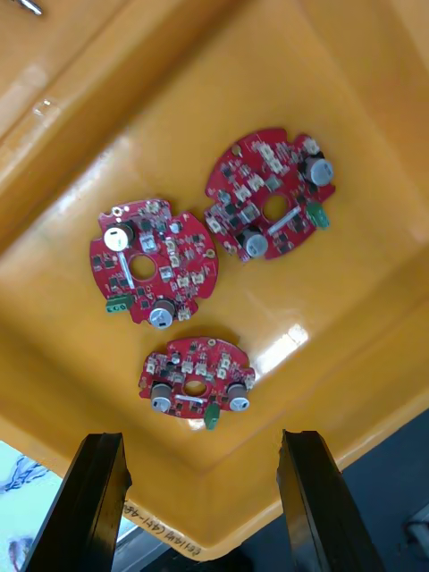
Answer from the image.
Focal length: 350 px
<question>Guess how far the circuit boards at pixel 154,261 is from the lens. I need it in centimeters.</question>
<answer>24.8</answer>
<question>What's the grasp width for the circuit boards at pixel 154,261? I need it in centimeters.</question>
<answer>9.0</answer>
